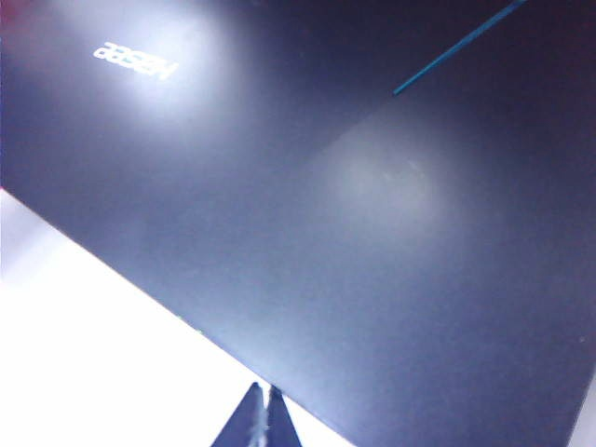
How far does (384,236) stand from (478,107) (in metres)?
0.063

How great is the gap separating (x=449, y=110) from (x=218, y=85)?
9.4 cm

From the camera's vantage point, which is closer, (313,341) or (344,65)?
(313,341)

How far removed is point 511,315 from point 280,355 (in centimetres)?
5.9

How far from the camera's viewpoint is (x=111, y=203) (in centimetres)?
15.1

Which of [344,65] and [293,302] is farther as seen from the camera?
[344,65]

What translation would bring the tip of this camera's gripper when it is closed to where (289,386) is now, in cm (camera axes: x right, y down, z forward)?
(0.5, 0.4, 1.1)

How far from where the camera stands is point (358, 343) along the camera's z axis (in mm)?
109

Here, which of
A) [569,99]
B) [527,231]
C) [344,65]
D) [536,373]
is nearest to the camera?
[536,373]

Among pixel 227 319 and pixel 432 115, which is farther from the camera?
pixel 432 115

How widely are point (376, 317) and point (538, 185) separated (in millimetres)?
64

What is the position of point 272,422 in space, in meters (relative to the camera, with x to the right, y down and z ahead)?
(-0.006, 0.038, 0.080)

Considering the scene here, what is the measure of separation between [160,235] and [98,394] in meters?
0.088

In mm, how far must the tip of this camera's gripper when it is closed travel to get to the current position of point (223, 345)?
23

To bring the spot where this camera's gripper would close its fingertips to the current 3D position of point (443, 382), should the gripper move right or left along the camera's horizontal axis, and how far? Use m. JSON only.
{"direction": "right", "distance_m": 0.042}

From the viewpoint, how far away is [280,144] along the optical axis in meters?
0.153

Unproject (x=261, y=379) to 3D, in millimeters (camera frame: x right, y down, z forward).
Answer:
(-9, 34, 92)

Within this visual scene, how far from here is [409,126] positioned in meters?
0.149

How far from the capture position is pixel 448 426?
0.096 meters

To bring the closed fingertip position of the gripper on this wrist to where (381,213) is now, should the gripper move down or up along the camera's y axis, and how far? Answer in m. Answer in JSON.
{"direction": "up", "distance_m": 0.040}

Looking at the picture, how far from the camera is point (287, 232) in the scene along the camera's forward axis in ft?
0.430

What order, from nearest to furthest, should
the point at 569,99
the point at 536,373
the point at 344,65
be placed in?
the point at 536,373 → the point at 569,99 → the point at 344,65

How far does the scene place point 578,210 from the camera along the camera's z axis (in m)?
0.120

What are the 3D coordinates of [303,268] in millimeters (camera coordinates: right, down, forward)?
(0, 14, 123)

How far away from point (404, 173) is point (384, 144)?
0.015 meters

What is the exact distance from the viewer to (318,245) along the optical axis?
4.99 inches

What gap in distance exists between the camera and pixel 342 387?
0.104m
